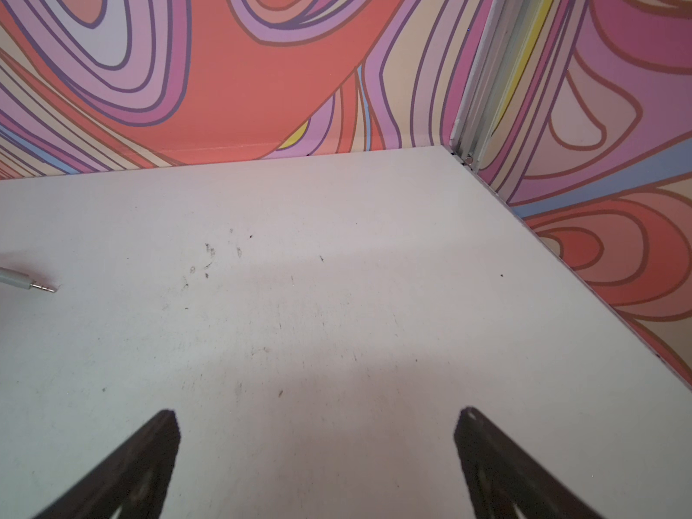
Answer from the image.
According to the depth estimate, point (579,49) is 303 millimeters from the camera.
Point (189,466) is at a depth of 143 millimeters.
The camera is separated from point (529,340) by 214 millimeters.
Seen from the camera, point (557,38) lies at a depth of 323 millimeters.
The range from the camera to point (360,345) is 200 millimeters.
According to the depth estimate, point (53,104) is 308 millimeters from the camera.
